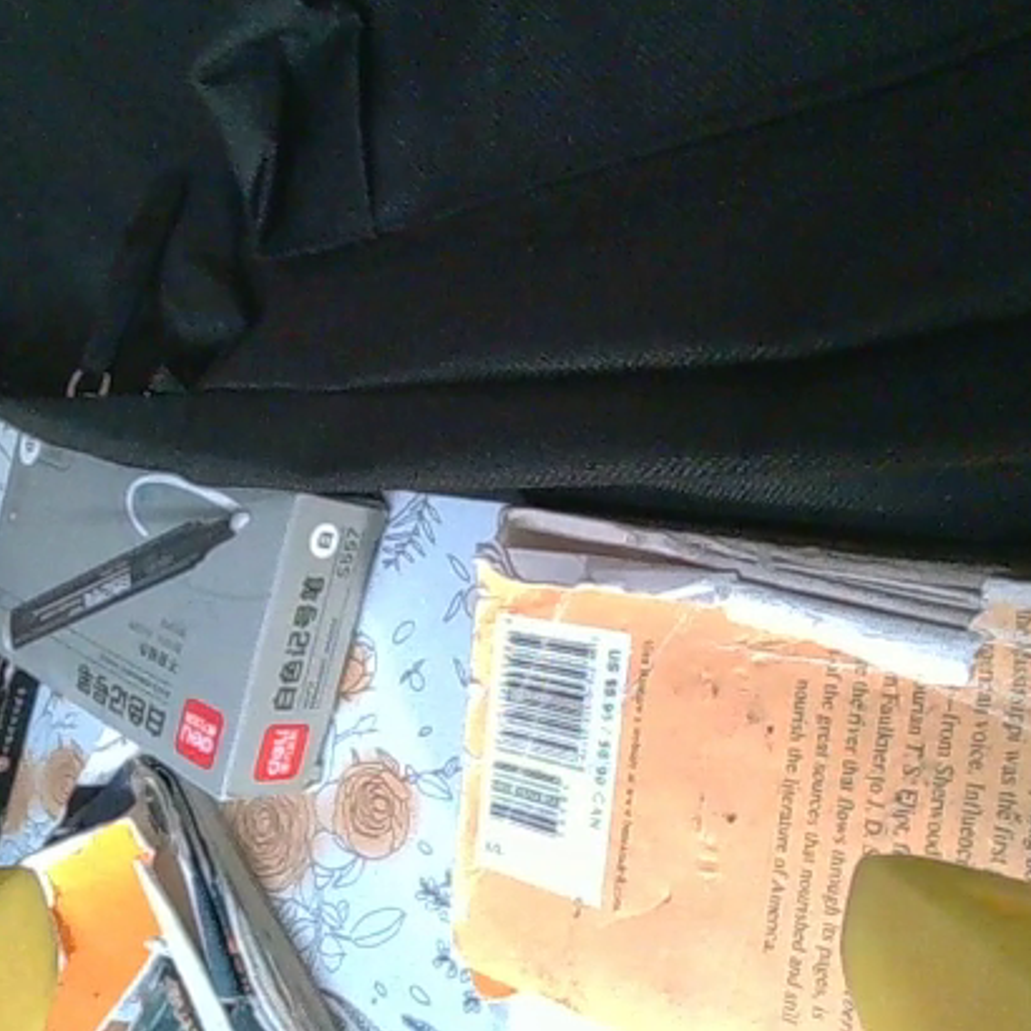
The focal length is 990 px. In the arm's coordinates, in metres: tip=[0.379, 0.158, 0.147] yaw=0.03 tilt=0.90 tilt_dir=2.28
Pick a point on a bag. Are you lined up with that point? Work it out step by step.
Bag: pixel (836, 192)
Going straight down, the gripper lands at: (818, 824)
Gap right in the image ≈ 0.030 m
Gap up in the image ≈ 0.089 m
Image right, in the arm's axes = (cos(yaw), sin(yaw)) = (cos(0.03), sin(0.03)) = (1.000, 0.030)
Image up, in the arm's axes = (-sin(yaw), cos(yaw)) = (-0.030, 1.000)
Move = gap right · image right + gap up · image up = 0.030 · (1.000, 0.030) + 0.089 · (-0.030, 1.000) = (0.027, 0.090) m
New position = tip + move = (0.379, 0.158) + (0.027, 0.090) = (0.406, 0.248) m
Length of the move = √(0.027² + 0.090²) = 0.094 m
Lined up (within 0.02 m)? 0.094 ≥ 0.02, so no
